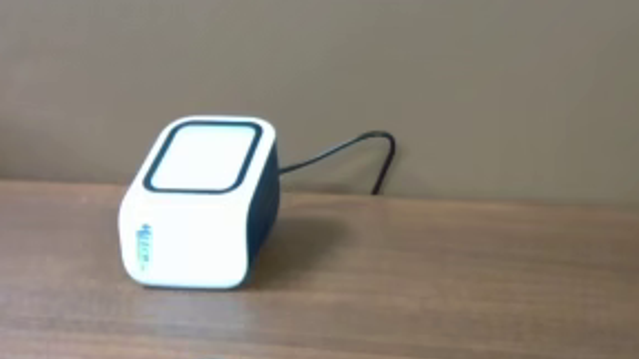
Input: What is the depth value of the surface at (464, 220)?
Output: Estimated at 0.580m.
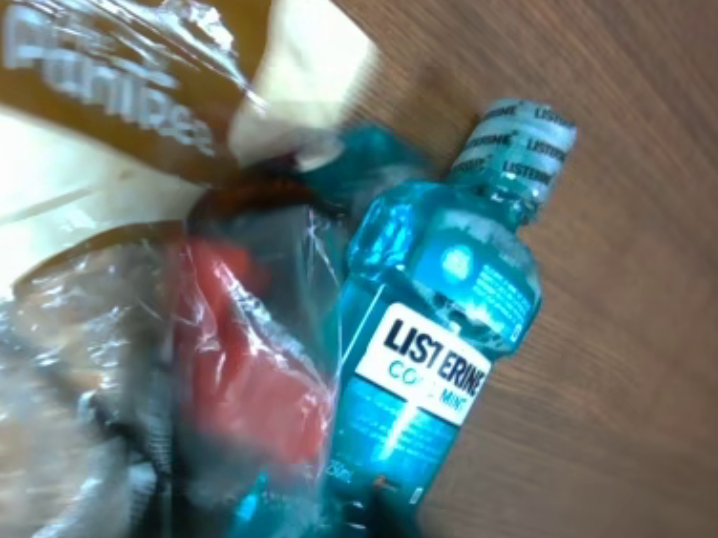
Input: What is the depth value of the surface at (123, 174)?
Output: Estimated at 0.156m.
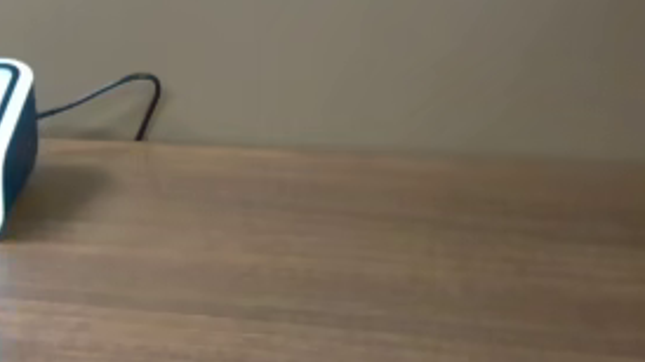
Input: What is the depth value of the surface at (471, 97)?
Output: Estimated at 0.617m.
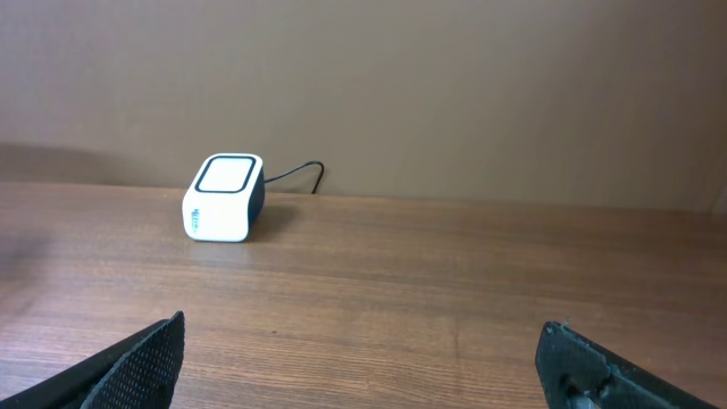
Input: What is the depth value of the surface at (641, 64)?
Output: Estimated at 0.507m.
